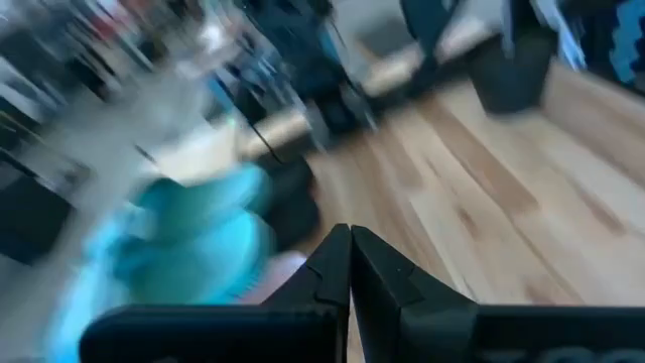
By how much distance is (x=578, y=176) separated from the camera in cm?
38.6

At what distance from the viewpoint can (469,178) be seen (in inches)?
17.91

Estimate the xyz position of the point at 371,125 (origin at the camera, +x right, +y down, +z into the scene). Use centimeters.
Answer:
(8.8, -11.3, 62.3)

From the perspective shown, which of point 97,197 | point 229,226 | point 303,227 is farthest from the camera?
point 97,197

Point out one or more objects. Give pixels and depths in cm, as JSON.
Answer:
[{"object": "teal slides", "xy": [191, 251], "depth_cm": 31.5}]

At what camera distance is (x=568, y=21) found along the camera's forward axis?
570 mm

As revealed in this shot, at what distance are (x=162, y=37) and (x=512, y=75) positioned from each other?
14.660 ft

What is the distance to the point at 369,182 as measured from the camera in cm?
53.7

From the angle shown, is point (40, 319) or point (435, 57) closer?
point (435, 57)

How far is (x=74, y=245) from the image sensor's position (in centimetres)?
264.9

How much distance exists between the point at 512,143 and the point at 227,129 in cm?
64.6

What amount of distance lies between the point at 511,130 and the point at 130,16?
453.6cm

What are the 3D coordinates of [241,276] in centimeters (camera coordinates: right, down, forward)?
(-7.0, 7.7, 27.2)

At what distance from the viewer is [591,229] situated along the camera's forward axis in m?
0.345

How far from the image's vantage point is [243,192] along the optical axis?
1.175 ft

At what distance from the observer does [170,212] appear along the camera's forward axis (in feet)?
1.195

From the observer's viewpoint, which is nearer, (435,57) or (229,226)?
(229,226)

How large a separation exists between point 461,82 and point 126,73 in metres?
4.514
